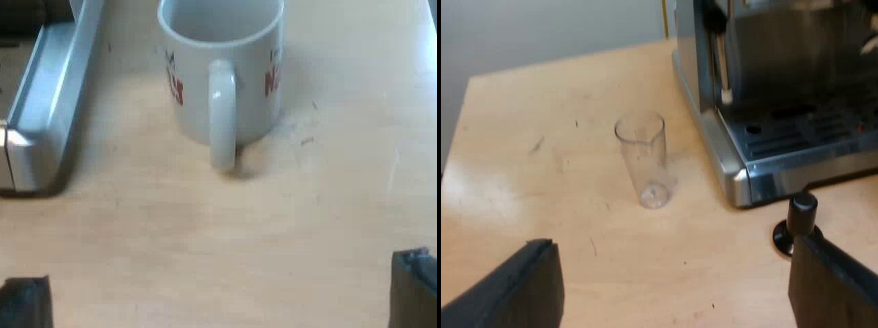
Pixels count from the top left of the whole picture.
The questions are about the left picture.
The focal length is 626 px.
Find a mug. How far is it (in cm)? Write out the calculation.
Position in the image: (222, 63)
Edge pixels: (165, 69), (279, 69)
Span in the image = 279 - 165 = 114 px
True span ≈ 7.6 cm
Depth = focal length · true span / span in the image = 626 · 7.6 / 114 = 41.7 cm
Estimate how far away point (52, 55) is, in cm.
44.7
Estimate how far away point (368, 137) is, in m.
0.447
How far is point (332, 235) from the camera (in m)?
0.394
